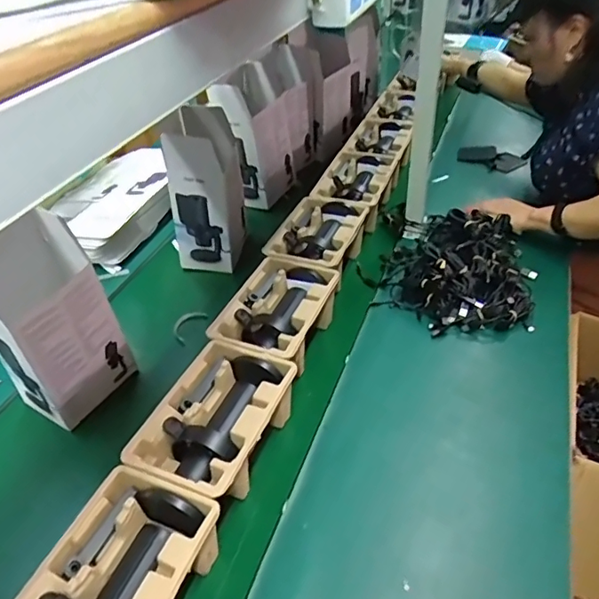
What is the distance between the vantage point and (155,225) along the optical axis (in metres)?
1.205

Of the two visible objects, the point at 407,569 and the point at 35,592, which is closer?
the point at 35,592

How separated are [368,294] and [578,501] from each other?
493 millimetres

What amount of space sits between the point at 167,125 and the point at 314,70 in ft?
2.032

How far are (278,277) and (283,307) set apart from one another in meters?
0.067

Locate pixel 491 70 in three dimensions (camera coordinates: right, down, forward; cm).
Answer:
(52.3, -62.2, 141.3)

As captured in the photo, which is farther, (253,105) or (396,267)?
(253,105)

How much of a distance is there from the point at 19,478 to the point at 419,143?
96.4 cm

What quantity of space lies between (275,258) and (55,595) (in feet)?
1.978

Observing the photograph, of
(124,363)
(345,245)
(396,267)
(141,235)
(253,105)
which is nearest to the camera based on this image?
(124,363)

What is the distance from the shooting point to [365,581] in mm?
632

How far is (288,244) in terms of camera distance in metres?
1.005

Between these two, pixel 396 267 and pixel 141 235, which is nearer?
pixel 396 267

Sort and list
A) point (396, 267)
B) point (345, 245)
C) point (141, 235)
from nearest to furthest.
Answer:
1. point (345, 245)
2. point (396, 267)
3. point (141, 235)

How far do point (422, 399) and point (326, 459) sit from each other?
7.44 inches

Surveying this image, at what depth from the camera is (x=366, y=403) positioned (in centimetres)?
84.6

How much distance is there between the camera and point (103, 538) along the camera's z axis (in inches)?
23.41

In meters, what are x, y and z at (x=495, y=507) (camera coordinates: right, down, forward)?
(0.258, 0.274, 0.684)

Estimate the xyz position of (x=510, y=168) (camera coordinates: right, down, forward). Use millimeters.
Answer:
(567, -352, 1396)

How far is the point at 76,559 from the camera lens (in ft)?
1.864

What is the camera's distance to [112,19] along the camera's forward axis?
9.22 inches

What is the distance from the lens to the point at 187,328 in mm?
973

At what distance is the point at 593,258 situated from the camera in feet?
3.609
